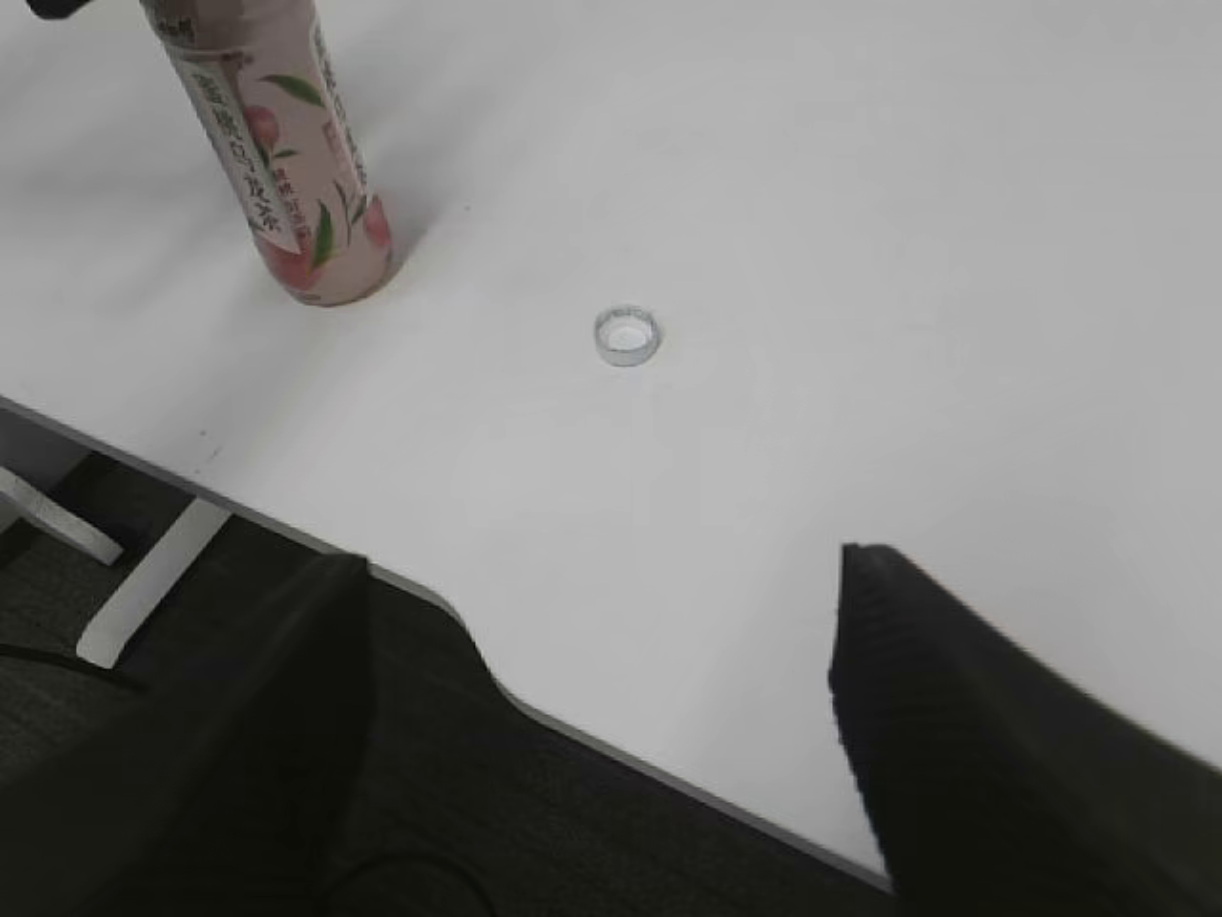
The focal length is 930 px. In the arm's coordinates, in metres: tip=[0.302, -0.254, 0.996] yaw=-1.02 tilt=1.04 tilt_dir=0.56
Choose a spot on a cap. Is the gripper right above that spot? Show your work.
Cap: pixel (627, 337)
Spot straight below the gripper: (607, 902)
Offset right in the image ≈ 0.014 m
Offset up in the image ≈ 0.238 m
Image right, in the arm's axes = (cos(yaw), sin(yaw)) = (cos(-1.02), sin(-1.02)) = (0.523, -0.852)
Image up, in the arm's axes = (-sin(yaw), cos(yaw)) = (0.852, 0.523)
Move = offset right × image right + offset up × image up = 0.014 × (0.523, -0.852) + 0.238 × (0.852, 0.523) = (0.210, 0.113) m
Goal = tip + move = (0.302, -0.254) + (0.210, 0.113) = (0.512, -0.141) m
Length of the move = √(0.210² + 0.113²) = 0.238 m
Lined up (within 0.02 m)? 0.238 ≥ 0.02, so no
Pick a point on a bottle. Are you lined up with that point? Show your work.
Bottle: pixel (287, 163)
Spot straight below the gripper: (607, 902)
Offset right in the image ≈ -0.127 m
Offset up in the image ≈ 0.265 m
Image right, in the arm's axes = (cos(yaw), sin(yaw)) = (cos(-1.02), sin(-1.02)) = (0.523, -0.852)
Image up, in the arm's axes = (-sin(yaw), cos(yaw)) = (0.852, 0.523)
Move = offset right × image right + offset up × image up = -0.127 × (0.523, -0.852) + 0.265 × (0.852, 0.523) = (0.159, 0.247) m
Goal = tip + move = (0.302, -0.254) + (0.159, 0.247) = (0.461, -0.007) m
Length of the move = √(0.159² + 0.247²) = 0.294 m
Lined up (within 0.02 m)? 0.294 ≥ 0.02, so no
